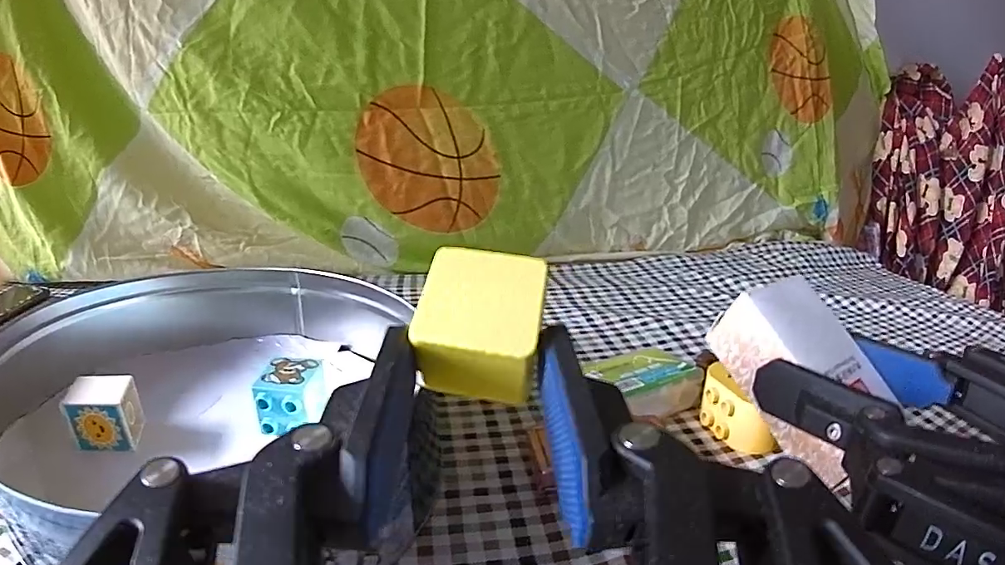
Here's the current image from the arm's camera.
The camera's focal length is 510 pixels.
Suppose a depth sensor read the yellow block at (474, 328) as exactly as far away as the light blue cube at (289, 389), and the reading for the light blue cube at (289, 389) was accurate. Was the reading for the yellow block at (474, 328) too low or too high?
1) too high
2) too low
1
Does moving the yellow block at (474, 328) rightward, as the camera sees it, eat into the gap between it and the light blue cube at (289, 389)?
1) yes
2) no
2
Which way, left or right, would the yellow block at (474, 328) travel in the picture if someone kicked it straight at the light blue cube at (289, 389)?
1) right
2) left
2
